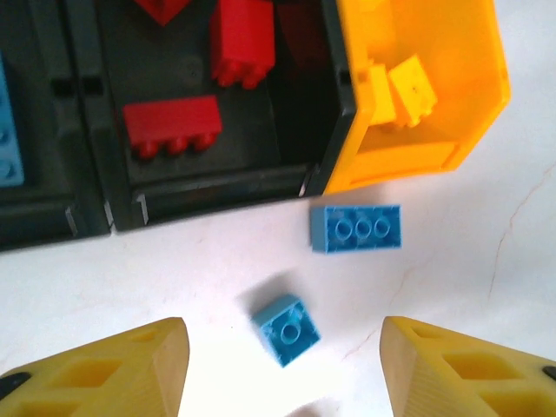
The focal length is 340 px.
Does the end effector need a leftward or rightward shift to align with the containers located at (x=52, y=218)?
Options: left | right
left
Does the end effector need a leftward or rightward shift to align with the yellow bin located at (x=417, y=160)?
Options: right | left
right
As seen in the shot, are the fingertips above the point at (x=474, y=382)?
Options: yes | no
yes
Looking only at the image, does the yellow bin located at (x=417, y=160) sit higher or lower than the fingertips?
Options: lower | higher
higher
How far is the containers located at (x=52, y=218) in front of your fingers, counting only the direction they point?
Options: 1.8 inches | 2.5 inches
2.5 inches
